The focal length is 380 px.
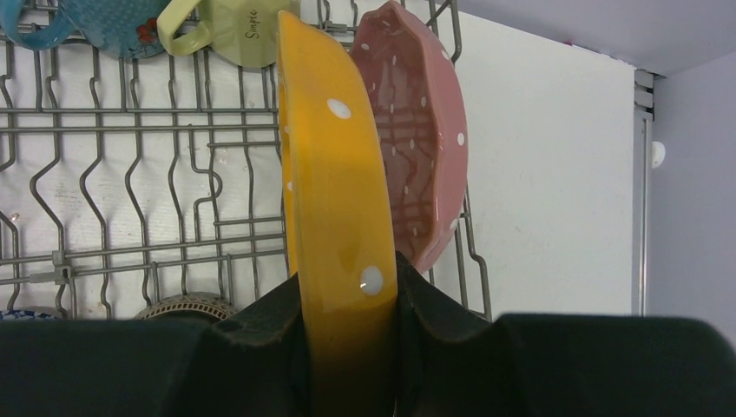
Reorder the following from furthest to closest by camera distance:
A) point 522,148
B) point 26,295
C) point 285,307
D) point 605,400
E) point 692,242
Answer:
1. point 692,242
2. point 522,148
3. point 26,295
4. point 285,307
5. point 605,400

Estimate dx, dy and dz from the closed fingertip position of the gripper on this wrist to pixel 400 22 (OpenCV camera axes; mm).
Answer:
(23, -124, 64)

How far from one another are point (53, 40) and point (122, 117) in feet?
0.222

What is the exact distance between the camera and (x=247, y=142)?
34.6 centimetres

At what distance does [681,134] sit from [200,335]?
0.668 metres

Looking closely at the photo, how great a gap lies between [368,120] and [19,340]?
8.5 cm

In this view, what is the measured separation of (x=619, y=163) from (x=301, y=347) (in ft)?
1.781

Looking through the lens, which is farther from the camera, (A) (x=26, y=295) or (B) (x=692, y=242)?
(B) (x=692, y=242)

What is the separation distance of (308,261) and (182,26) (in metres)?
0.338

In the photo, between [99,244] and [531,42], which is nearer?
[99,244]

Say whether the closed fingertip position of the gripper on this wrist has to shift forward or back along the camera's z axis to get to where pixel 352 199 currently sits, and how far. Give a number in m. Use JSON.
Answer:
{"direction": "back", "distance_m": 0.055}

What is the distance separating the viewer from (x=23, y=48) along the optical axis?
11.70 inches

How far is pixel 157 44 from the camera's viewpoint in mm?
306

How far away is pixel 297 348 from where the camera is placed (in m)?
0.074

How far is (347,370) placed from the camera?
89 millimetres

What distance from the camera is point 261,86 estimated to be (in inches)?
13.90

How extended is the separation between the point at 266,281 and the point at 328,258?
27.1cm

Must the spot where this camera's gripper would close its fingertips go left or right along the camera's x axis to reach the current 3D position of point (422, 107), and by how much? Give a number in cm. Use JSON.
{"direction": "right", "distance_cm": 3.3}

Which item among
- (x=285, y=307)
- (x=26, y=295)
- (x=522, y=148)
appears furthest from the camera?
(x=522, y=148)

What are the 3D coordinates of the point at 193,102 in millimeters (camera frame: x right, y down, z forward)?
(-153, -95, 335)

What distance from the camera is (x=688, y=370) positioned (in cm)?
3.1

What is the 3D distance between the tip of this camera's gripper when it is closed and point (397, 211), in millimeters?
76

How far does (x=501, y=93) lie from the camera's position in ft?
1.439

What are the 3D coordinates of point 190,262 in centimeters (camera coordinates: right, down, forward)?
(-15.0, 4.7, 32.2)

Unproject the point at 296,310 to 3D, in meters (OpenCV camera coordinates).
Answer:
(-0.015, 0.023, 0.085)

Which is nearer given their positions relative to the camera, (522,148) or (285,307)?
(285,307)

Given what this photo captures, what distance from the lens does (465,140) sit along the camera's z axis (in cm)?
19.9
